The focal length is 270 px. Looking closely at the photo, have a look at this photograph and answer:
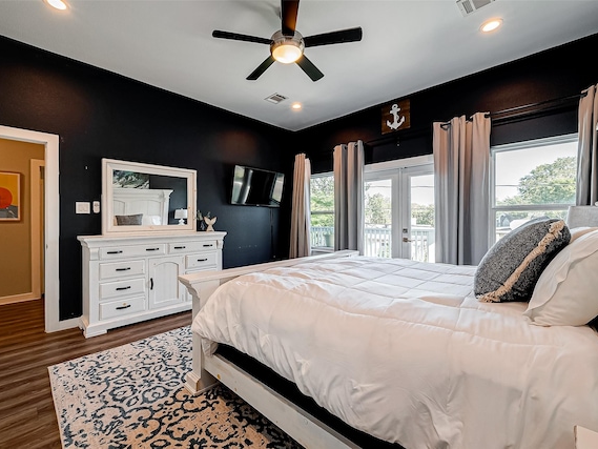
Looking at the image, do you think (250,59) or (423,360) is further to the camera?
(250,59)

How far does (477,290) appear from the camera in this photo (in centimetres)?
131

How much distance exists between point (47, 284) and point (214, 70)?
115 inches

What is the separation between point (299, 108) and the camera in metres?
4.11

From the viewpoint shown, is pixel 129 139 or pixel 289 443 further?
pixel 129 139

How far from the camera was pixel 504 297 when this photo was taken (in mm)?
1198

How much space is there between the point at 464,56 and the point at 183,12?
2.73 metres

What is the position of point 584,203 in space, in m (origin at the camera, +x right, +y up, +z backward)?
(2.53, 0.19, -2.54)

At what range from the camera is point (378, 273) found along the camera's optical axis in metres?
1.88

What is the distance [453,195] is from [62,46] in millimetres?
4429

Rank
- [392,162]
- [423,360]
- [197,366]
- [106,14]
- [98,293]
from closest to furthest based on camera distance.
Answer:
1. [423,360]
2. [197,366]
3. [106,14]
4. [98,293]
5. [392,162]

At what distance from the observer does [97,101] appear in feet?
9.83

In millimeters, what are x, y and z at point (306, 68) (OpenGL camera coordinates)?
(60, 1433, -2494)

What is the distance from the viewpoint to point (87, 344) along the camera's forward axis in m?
2.44

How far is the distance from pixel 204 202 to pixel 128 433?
9.81ft

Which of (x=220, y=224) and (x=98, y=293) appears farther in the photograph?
(x=220, y=224)

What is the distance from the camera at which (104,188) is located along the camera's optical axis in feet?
9.83

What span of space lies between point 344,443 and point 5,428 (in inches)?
74.8

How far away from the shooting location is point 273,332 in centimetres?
130

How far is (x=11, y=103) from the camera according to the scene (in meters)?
2.48

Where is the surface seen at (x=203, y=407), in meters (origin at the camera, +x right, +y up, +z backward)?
(-0.61, -1.15, -1.66)

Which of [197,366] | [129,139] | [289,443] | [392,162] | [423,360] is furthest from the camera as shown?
[392,162]

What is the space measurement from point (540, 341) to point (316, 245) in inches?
164
